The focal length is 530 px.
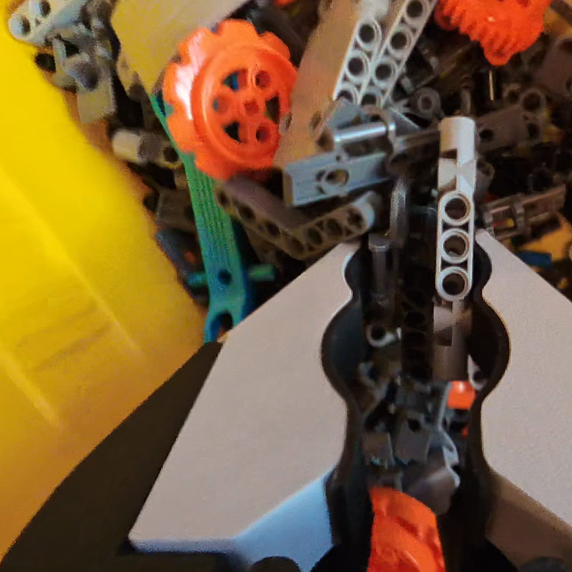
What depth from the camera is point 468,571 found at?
0.164 m

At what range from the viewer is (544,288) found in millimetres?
97

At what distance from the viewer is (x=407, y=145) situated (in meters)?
0.117

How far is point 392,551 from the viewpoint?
0.500 ft

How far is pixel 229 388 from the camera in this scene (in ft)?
0.296

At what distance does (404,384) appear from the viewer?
6.02 inches

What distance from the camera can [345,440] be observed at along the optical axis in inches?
3.01
